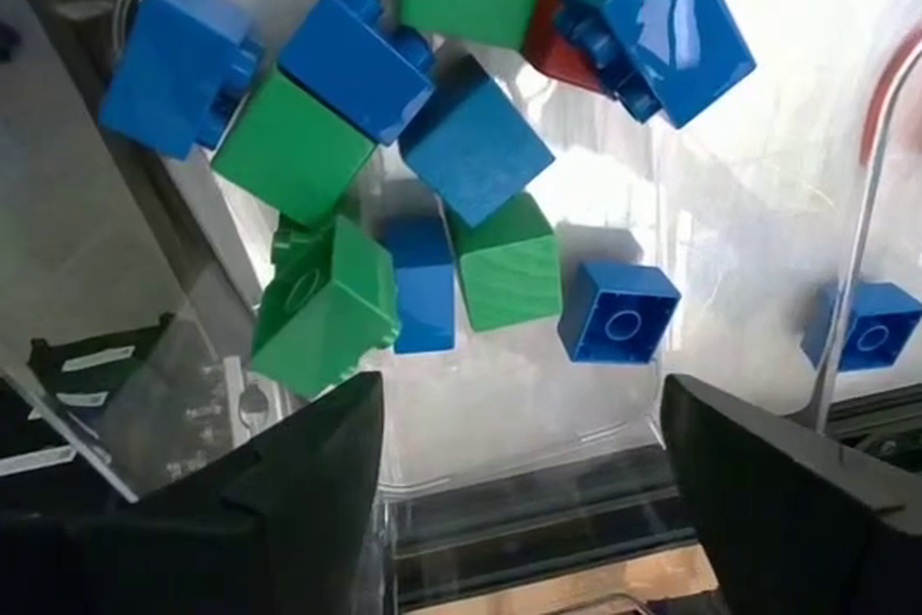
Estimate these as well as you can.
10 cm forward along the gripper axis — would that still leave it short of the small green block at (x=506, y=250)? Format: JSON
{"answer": false}
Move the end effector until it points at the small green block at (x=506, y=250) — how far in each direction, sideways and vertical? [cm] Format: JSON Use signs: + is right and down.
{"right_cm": -0.1, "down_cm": -1.2}
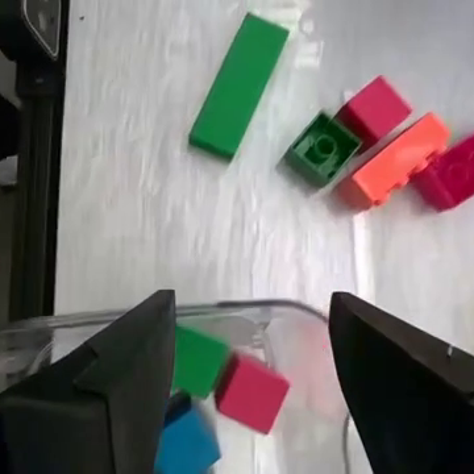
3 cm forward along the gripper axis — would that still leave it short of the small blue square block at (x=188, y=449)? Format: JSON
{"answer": true}
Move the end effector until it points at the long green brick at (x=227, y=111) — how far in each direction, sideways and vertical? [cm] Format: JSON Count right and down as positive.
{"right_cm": -0.5, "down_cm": -3.6}
